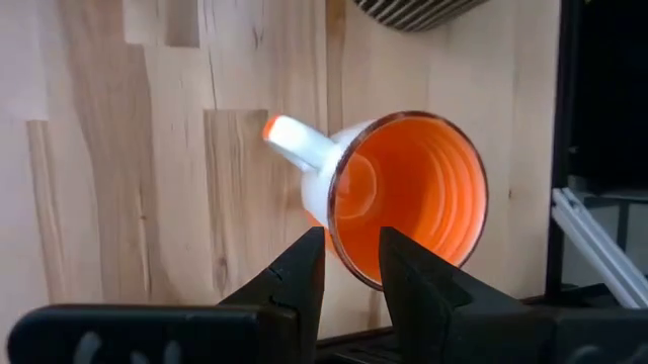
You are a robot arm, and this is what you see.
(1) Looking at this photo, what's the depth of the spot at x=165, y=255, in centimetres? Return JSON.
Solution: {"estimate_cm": 22.1}
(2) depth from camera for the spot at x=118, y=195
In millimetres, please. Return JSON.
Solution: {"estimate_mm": 210}
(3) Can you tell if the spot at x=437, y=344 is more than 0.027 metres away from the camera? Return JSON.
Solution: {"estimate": true}
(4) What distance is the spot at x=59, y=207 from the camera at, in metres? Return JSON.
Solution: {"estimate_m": 0.201}
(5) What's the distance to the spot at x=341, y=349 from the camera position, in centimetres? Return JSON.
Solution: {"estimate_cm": 26.2}
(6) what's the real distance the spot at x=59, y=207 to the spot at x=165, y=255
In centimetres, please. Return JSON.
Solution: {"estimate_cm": 6.9}
